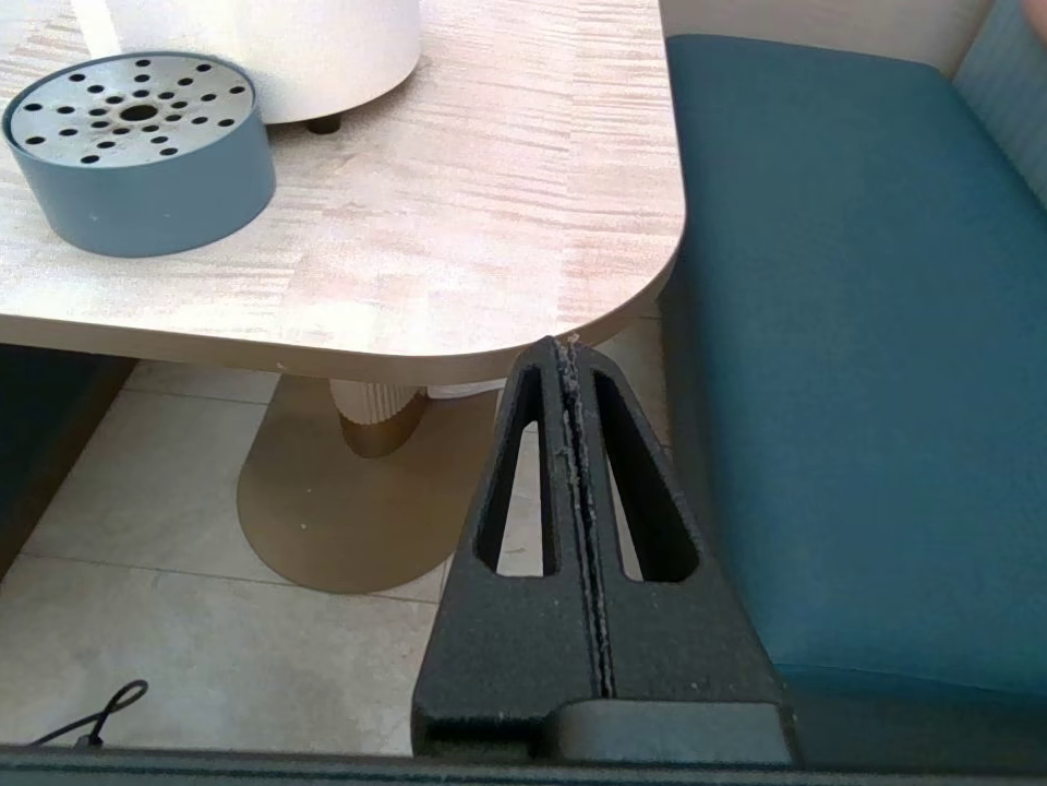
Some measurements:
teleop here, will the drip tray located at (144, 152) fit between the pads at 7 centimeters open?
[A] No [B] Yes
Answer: A
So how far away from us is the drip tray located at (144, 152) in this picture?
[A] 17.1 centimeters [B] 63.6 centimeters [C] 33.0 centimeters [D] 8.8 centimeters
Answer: C
